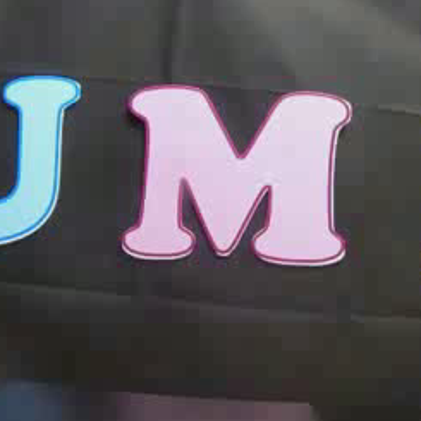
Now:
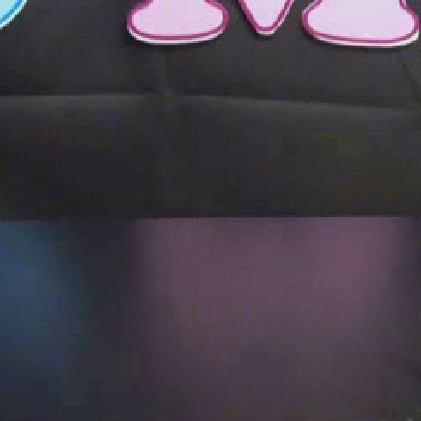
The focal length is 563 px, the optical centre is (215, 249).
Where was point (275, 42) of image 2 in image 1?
[230, 261]
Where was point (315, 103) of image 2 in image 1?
[258, 309]
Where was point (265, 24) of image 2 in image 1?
[222, 248]
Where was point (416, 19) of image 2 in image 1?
[343, 242]
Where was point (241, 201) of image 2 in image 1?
[197, 378]
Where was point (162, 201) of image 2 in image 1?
[137, 373]
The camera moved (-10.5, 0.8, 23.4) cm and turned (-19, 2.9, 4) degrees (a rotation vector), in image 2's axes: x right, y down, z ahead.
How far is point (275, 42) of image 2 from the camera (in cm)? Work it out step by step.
Same point in image 1: (230, 261)
Lens distortion: too large to triangulate
Depth ~ 63.9 cm
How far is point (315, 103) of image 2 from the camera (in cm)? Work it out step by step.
Same point in image 1: (258, 309)
Lens distortion: too large to triangulate
Depth ~ 67.5 cm
